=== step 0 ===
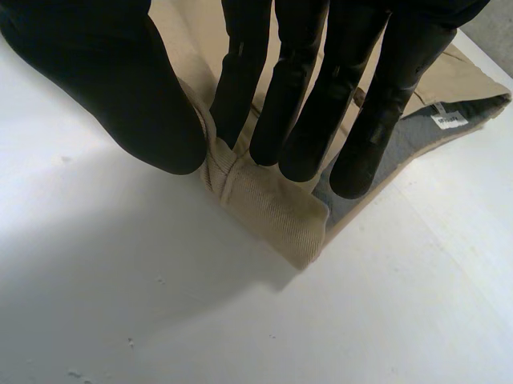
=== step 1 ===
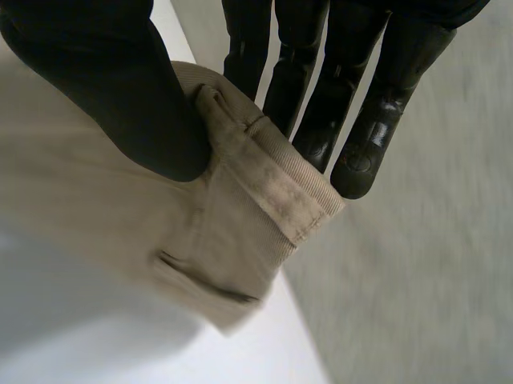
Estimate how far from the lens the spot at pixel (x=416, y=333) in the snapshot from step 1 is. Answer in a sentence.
The picture puts the spot at pixel (x=416, y=333) in the snapshot from step 1 at a depth of 19.7 in.
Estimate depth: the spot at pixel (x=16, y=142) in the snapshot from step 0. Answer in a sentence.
The z-distance from the camera to the spot at pixel (x=16, y=142) in the snapshot from step 0 is 6.1 in.
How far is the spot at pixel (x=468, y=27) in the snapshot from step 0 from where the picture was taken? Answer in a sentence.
The spot at pixel (x=468, y=27) in the snapshot from step 0 sits 23.4 in from the camera.
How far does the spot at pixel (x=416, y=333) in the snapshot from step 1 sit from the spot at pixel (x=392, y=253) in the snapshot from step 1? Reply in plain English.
Straight-line distance, the spot at pixel (x=392, y=253) in the snapshot from step 1 to the spot at pixel (x=416, y=333) in the snapshot from step 1: 5.1 in.
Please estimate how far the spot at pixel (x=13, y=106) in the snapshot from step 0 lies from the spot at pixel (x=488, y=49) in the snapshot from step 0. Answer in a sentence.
Between the spot at pixel (x=13, y=106) in the snapshot from step 0 and the spot at pixel (x=488, y=49) in the snapshot from step 0, the distance is 28.9 in.
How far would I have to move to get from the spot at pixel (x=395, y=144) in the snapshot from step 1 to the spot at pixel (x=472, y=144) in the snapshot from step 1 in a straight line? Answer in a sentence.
Measured point to point, the spot at pixel (x=395, y=144) in the snapshot from step 1 and the spot at pixel (x=472, y=144) in the snapshot from step 1 are 4.3 in apart.
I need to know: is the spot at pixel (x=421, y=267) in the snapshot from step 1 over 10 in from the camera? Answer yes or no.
yes
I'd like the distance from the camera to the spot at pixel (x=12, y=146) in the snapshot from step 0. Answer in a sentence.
Relative to the camera, the spot at pixel (x=12, y=146) in the snapshot from step 0 sits at a depth of 6.1 in.
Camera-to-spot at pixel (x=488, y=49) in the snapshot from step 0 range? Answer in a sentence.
Along the camera's viewing axis, the spot at pixel (x=488, y=49) in the snapshot from step 0 is 22.9 in out.
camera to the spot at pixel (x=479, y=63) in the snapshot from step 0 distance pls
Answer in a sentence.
Relative to the camera, the spot at pixel (x=479, y=63) in the snapshot from step 0 sits at a depth of 21.4 in.
